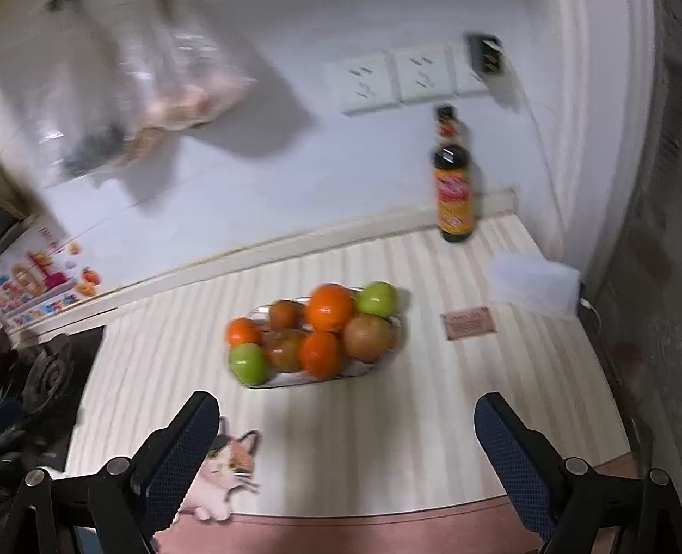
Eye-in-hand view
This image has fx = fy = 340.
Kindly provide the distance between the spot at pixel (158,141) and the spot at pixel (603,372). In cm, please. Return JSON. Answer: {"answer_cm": 75.0}
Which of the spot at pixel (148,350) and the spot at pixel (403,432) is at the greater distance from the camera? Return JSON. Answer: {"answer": "spot at pixel (148,350)"}
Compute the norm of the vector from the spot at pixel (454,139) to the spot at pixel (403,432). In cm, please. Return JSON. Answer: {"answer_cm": 41.3}
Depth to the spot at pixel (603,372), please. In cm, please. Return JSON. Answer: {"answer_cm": 34.2}
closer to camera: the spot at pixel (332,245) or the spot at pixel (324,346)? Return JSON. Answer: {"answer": "spot at pixel (324,346)"}
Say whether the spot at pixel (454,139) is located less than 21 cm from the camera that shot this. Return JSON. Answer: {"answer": false}
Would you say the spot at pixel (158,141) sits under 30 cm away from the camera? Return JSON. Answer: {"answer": false}
